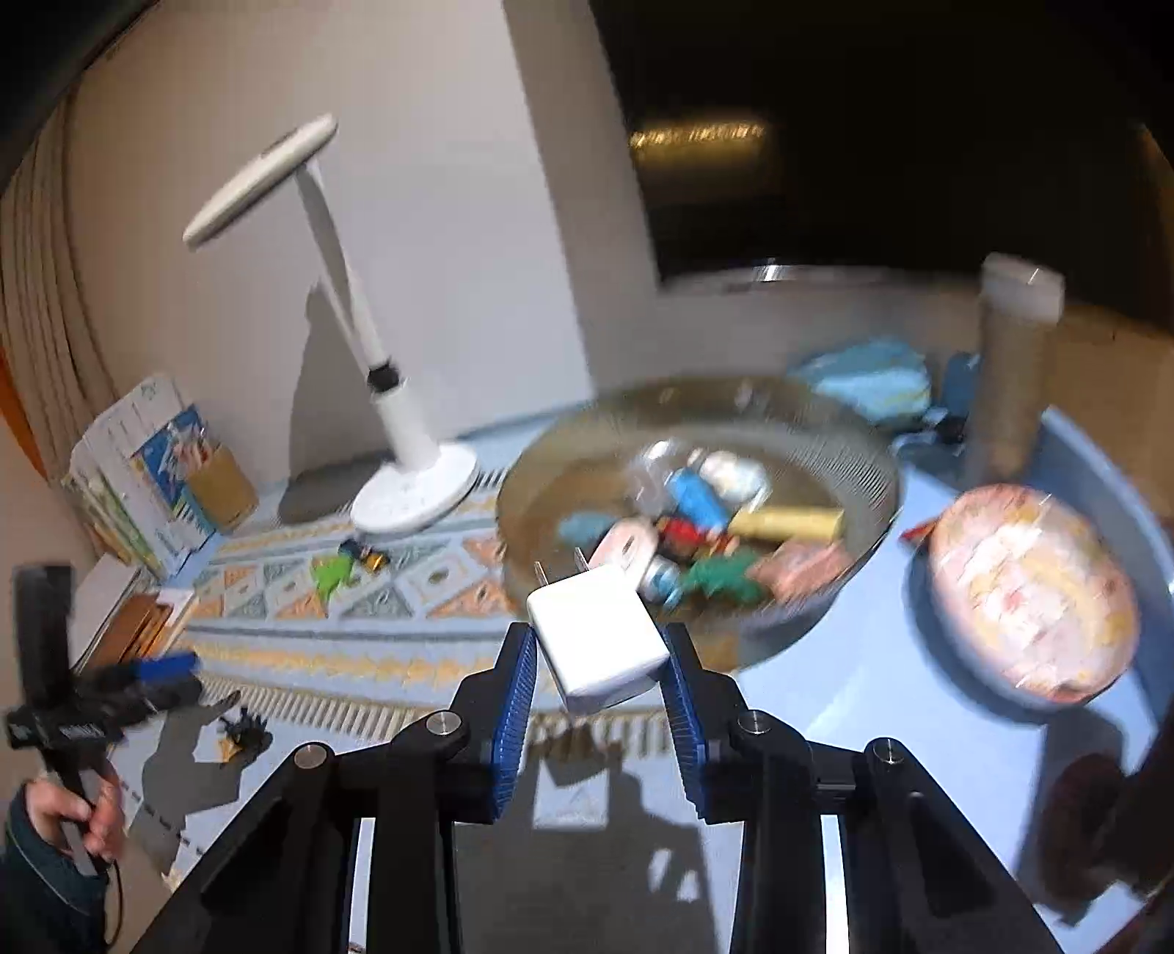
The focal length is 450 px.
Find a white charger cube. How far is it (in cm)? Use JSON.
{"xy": [605, 650], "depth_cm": 10.7}
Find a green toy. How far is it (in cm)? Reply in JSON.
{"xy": [719, 574], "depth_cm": 25.9}
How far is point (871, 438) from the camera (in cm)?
27.0
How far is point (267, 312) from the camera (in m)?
0.442
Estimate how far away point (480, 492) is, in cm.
45.5
